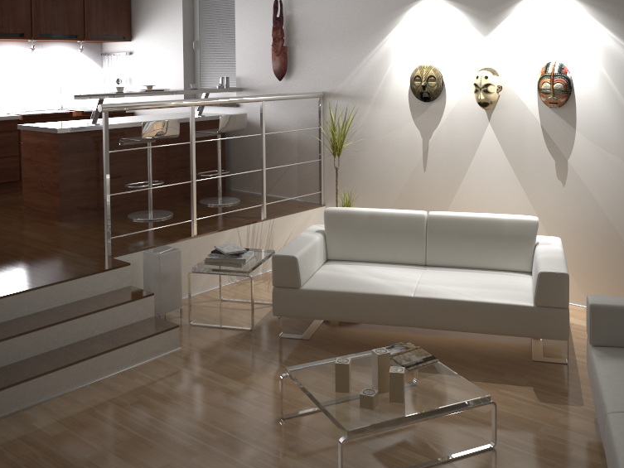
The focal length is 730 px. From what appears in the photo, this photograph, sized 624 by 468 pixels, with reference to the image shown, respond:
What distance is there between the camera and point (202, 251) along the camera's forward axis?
5.77m

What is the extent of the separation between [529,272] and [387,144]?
73.5 inches

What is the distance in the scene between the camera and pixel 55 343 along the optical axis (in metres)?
4.37

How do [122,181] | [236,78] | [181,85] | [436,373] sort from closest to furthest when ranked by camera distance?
1. [436,373]
2. [122,181]
3. [236,78]
4. [181,85]

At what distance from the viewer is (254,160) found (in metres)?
7.33

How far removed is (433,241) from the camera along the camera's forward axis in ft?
16.3

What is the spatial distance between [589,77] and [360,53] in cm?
204

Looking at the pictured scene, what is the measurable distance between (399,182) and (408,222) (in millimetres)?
1234

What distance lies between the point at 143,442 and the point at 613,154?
137 inches

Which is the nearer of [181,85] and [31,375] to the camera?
[31,375]

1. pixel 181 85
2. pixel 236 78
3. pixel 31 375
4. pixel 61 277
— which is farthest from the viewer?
pixel 181 85

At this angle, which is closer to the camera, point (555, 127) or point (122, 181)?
point (555, 127)

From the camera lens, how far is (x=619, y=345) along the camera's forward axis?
3.64m

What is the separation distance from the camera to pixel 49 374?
4.10 meters

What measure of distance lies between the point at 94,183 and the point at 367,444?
12.4 ft

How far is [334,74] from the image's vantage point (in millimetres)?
6450

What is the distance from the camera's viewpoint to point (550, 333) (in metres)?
4.27

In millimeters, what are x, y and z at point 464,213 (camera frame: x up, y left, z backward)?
(140, -1034, -4966)

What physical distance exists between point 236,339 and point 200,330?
30 cm

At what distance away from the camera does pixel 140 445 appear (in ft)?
12.0

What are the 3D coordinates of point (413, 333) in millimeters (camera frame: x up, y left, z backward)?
(-632, -666, -4931)

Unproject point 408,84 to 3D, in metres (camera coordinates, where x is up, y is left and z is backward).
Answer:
(1.23, -0.81, -5.95)

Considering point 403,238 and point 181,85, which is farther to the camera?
point 181,85
